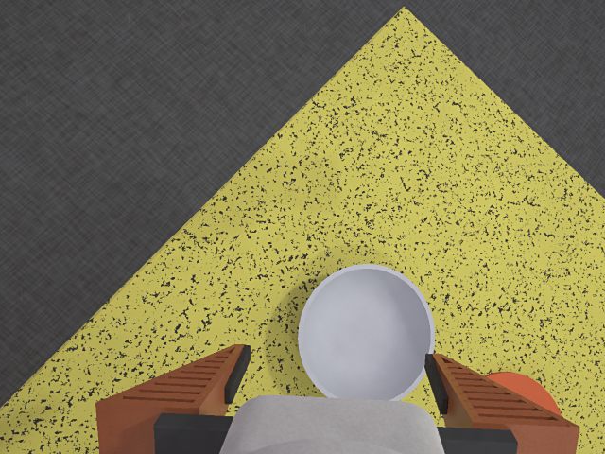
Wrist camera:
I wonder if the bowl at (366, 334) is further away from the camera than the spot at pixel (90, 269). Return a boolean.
False
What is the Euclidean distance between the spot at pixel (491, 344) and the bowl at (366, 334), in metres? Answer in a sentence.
Taking depth into account, the spot at pixel (491, 344) and the bowl at (366, 334) are 0.098 metres apart.
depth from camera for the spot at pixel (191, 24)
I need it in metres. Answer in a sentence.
From the viewpoint of this photo, the spot at pixel (191, 24) is 1.068 metres away.
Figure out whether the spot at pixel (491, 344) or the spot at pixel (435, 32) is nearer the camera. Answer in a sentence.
Between the spot at pixel (491, 344) and the spot at pixel (435, 32), the nearer to the camera turns out to be the spot at pixel (491, 344).
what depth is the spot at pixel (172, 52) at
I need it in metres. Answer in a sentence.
The spot at pixel (172, 52) is at a depth of 1.052 metres.
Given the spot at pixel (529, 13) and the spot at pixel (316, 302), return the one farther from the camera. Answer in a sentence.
Ranking the spot at pixel (529, 13) and the spot at pixel (316, 302) by depth, the farther comes out as the spot at pixel (529, 13).
